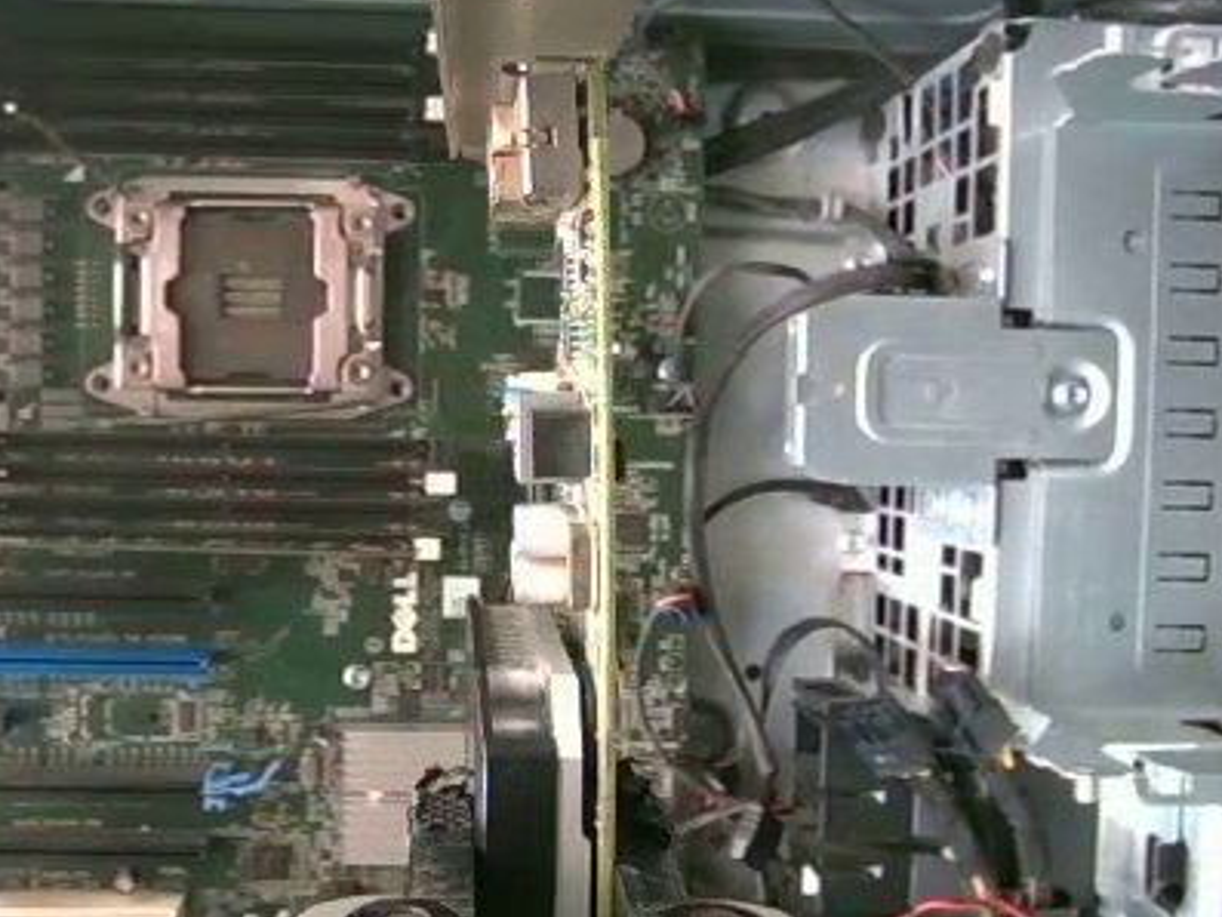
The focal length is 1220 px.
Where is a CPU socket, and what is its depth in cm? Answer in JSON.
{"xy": [250, 290], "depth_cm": 38.2}
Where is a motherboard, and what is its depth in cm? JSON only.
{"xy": [167, 444], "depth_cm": 38.3}
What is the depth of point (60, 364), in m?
0.38
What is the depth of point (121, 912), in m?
0.38
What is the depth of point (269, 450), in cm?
38.3
